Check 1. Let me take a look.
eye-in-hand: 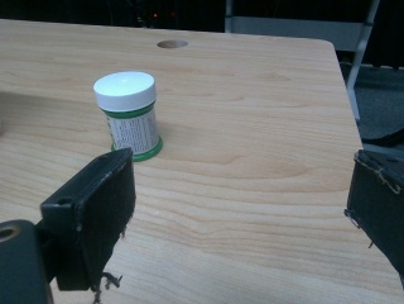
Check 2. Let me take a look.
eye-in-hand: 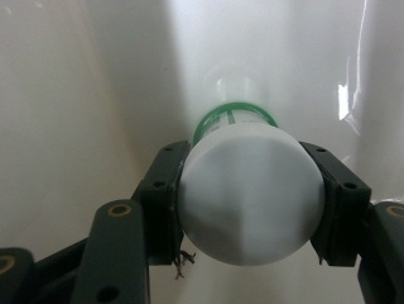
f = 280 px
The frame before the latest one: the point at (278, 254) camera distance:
141 millimeters.
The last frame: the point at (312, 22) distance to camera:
105 millimeters.
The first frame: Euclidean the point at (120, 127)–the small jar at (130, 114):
14 millimeters.
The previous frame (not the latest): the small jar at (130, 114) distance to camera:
182 millimeters.
